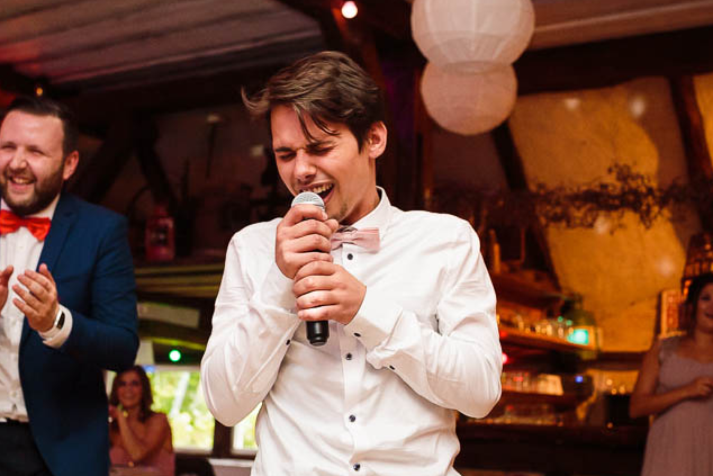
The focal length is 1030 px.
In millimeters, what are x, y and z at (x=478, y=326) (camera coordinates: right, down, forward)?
(197, 143, 1655)

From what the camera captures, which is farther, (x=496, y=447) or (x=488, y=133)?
(x=488, y=133)

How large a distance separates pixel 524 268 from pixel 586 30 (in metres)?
2.99

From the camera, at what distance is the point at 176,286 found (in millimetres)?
8551

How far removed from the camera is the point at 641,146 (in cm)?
810

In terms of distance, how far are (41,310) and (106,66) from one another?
518 centimetres

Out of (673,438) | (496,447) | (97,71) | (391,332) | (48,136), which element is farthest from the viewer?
(97,71)

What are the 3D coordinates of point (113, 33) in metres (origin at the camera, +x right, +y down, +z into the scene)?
(-1.49, -1.25, 6.42)

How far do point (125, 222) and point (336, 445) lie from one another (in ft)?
4.53

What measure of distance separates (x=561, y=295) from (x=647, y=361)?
3530 millimetres

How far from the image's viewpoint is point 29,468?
2417mm

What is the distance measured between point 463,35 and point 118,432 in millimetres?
3460

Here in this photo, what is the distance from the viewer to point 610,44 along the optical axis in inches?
237

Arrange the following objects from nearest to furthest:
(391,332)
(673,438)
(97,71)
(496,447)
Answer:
(391,332)
(673,438)
(496,447)
(97,71)

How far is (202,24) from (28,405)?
13.6 ft

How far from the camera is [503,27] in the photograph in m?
3.68

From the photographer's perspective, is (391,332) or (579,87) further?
(579,87)

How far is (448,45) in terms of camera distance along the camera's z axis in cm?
373

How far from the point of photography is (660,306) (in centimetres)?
809

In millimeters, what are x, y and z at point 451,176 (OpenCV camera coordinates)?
(806, -523, 8730)

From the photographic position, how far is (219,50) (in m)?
6.66

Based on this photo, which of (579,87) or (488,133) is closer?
(579,87)

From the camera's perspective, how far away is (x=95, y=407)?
101 inches
